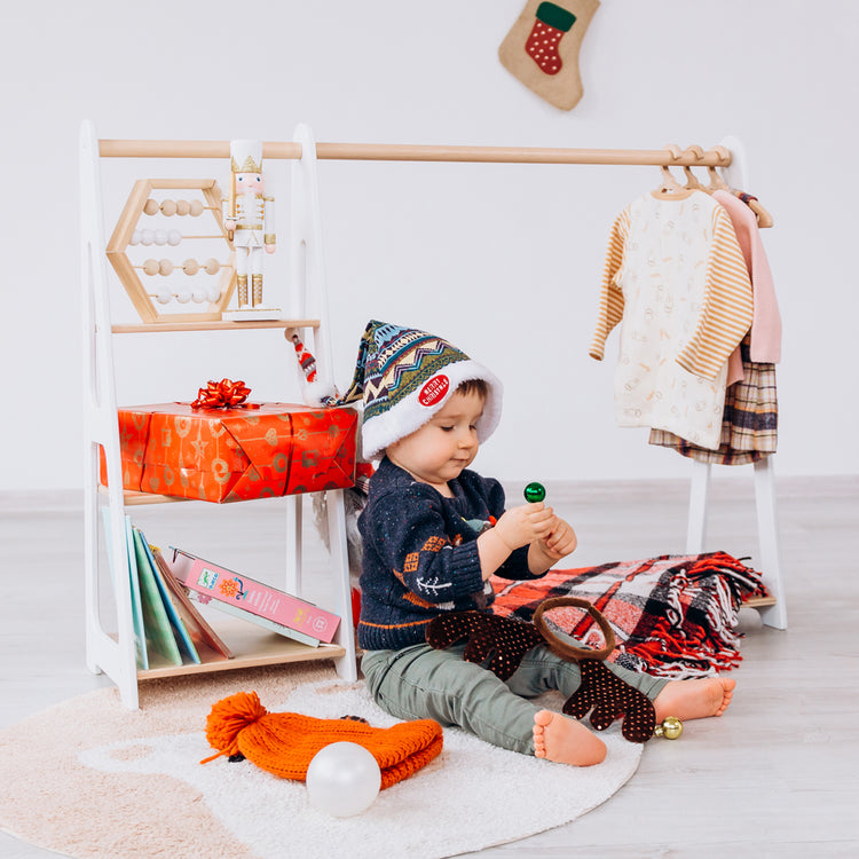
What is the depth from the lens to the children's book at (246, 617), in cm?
181.4
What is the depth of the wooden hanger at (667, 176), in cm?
229.1
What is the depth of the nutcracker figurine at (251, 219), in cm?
180.2
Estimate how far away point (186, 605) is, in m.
1.84
